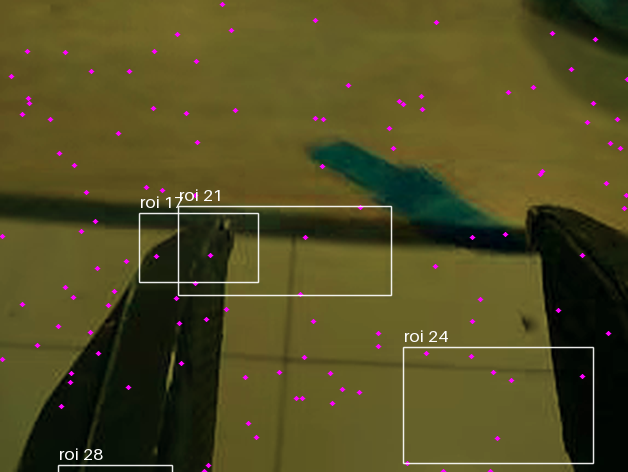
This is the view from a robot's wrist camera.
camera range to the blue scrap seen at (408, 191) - 23.9 centimetres
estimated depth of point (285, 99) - 26.8 centimetres
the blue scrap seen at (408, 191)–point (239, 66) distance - 7.9 centimetres
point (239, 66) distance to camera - 28.4 centimetres
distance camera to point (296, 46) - 29.5 centimetres
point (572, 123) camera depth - 26.6 centimetres
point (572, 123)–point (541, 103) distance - 1.2 centimetres
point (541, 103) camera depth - 27.1 centimetres
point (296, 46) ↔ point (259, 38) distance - 1.4 centimetres
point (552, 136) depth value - 26.1 centimetres
